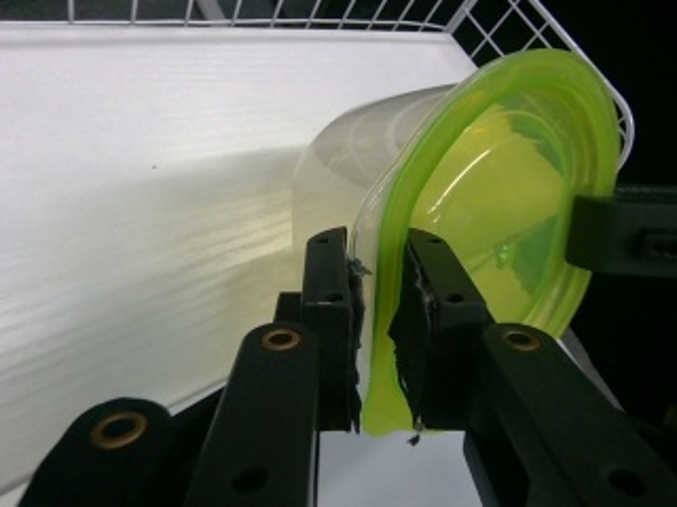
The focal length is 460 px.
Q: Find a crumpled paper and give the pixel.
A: I don't see a crumpled paper.
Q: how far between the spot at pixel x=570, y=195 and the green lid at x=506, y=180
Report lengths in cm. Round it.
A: 2 centimetres or so.
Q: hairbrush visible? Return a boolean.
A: false
